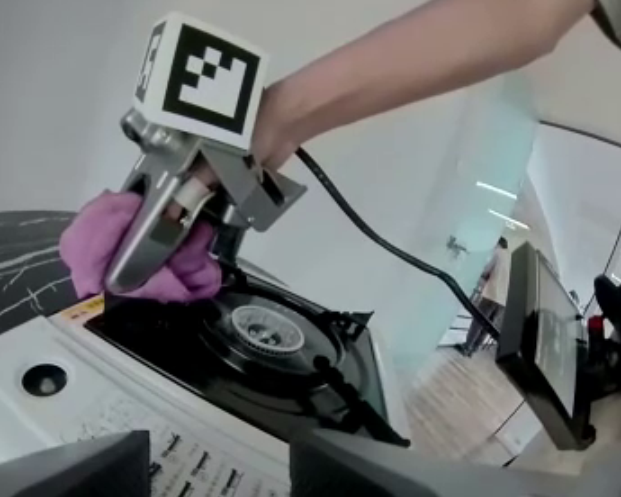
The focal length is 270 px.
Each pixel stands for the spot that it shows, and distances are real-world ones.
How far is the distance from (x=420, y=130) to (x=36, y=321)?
1.555m

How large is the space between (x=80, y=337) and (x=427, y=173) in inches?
64.22

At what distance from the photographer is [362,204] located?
133.2 centimetres

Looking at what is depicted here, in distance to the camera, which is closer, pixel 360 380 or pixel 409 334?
pixel 360 380

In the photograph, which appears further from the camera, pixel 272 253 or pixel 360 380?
pixel 272 253

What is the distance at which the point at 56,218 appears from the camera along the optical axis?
1.406 feet

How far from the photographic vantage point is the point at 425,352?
236.7 cm

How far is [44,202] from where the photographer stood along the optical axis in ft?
1.991

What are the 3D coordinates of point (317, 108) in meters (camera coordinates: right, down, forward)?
(0.009, -0.103, 0.202)

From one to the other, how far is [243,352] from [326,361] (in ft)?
0.193

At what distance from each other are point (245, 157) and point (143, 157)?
103 mm

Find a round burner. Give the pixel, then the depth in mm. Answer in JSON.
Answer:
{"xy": [263, 323], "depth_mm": 244}

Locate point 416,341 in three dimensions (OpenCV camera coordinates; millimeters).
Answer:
(883, 709, 2174)

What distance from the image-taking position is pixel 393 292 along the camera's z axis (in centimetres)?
173.2

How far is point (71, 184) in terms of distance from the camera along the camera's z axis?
651 millimetres

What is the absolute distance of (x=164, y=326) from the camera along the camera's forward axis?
0.524 ft

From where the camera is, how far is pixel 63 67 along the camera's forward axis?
1.749 ft

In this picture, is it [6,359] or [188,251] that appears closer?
[6,359]
